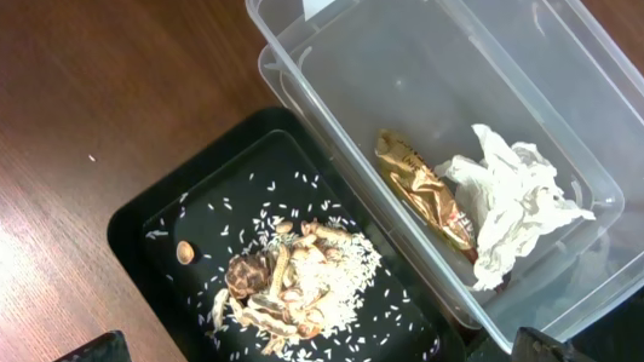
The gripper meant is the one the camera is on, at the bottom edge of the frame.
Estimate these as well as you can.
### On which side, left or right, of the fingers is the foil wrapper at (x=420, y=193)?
right

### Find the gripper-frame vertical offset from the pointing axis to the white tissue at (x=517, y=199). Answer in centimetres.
down: 5.7 cm

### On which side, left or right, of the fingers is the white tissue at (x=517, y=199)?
right

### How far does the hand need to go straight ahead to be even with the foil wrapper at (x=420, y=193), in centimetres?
23.4 cm

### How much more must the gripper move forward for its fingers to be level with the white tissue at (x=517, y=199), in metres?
0.215 m

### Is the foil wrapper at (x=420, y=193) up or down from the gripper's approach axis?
down

